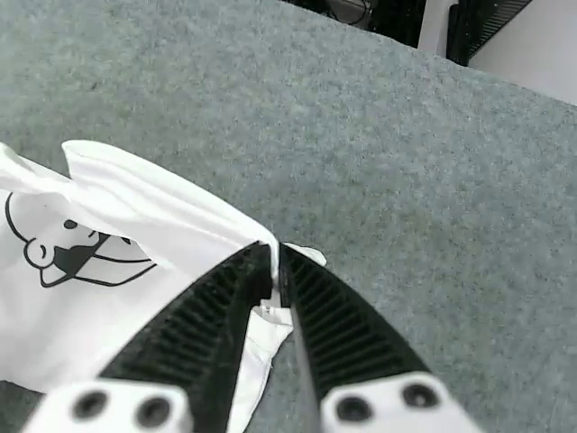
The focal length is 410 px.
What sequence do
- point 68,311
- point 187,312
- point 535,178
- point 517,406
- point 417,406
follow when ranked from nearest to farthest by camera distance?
point 417,406
point 187,312
point 68,311
point 517,406
point 535,178

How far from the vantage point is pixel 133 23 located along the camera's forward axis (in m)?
0.38

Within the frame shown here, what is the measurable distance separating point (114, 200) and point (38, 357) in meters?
0.19

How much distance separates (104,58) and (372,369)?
0.38 meters

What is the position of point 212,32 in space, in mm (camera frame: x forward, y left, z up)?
(394, 69, 172)

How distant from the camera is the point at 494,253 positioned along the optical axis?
388mm

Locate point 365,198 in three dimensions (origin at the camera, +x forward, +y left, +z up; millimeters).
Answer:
(378, -76, 11)

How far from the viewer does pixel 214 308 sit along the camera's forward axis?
0.343 ft

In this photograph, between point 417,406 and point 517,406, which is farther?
point 517,406

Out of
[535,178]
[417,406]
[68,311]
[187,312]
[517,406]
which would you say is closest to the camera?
[417,406]

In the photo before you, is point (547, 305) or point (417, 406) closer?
point (417, 406)

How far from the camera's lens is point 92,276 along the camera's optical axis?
32.3 centimetres

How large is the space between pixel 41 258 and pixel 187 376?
0.29m

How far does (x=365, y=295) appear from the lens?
0.36 m

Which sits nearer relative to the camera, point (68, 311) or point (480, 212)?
point (68, 311)

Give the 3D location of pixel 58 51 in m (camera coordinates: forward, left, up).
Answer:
(0.366, 0.201, 0.142)

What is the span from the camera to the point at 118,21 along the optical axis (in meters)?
0.38

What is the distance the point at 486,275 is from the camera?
0.38 meters

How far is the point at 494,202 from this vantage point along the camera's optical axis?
400 mm

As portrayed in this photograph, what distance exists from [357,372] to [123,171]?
0.14m

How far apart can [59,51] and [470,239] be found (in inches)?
16.24

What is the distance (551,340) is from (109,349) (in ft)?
1.26

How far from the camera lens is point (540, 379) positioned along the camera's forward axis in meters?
0.37
